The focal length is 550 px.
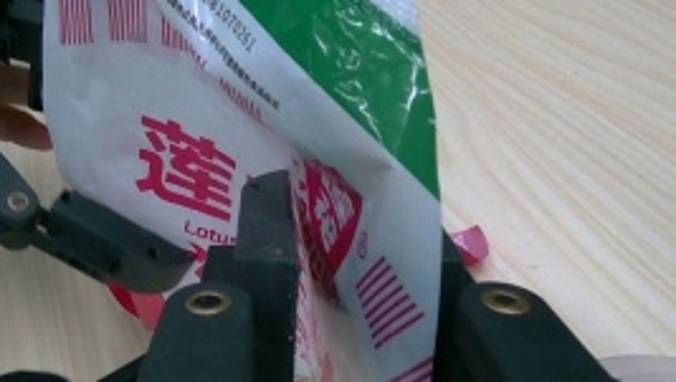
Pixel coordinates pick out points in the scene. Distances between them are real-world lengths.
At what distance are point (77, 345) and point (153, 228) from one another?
0.104 metres

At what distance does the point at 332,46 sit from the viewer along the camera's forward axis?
0.070 meters

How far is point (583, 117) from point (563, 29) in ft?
0.225

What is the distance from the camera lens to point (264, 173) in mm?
93

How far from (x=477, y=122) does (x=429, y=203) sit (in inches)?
8.84

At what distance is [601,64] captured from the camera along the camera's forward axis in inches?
11.95

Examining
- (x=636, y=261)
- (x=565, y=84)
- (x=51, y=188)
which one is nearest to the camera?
(x=636, y=261)

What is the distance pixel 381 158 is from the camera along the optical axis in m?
0.069

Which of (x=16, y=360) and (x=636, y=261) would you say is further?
(x=636, y=261)

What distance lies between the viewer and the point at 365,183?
0.235 ft

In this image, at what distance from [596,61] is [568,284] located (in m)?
0.137

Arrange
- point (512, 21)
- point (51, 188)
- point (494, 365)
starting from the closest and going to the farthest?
point (494, 365)
point (51, 188)
point (512, 21)

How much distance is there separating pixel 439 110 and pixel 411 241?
0.227 m

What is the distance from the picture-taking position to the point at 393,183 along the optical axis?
0.069m

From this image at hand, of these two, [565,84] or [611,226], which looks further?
[565,84]

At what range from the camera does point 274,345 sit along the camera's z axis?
7.5cm

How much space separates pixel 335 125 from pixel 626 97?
0.263m

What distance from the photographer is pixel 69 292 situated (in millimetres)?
230

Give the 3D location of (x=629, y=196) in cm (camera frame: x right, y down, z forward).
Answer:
(12.5, 0.2, 25.3)

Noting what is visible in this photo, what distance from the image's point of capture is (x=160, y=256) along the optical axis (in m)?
0.147

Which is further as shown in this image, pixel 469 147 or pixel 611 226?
pixel 469 147

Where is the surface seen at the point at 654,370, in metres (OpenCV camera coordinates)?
(0.059, 0.034, 0.111)

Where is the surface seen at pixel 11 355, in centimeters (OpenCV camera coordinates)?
(-13.4, 6.8, 21.3)
